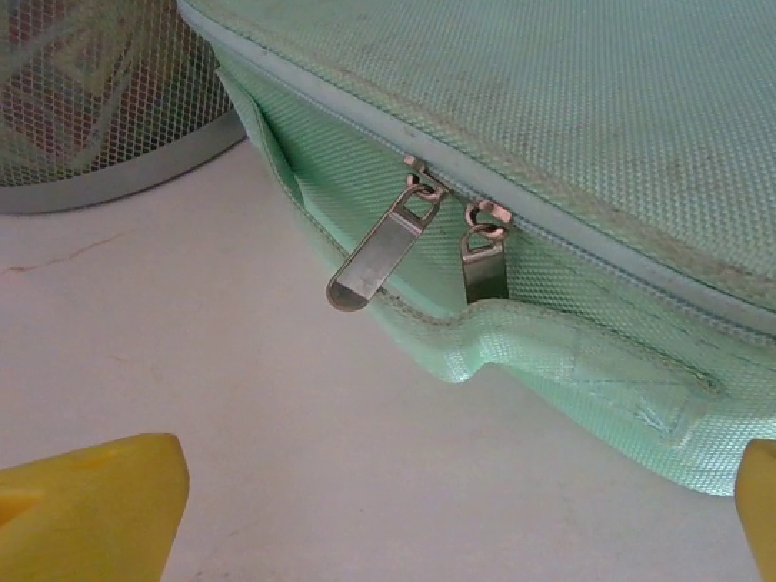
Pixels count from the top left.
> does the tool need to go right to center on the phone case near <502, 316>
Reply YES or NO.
I can't answer that: there isn't a phone case in the photo.
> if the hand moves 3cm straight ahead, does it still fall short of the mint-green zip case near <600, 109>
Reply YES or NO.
YES
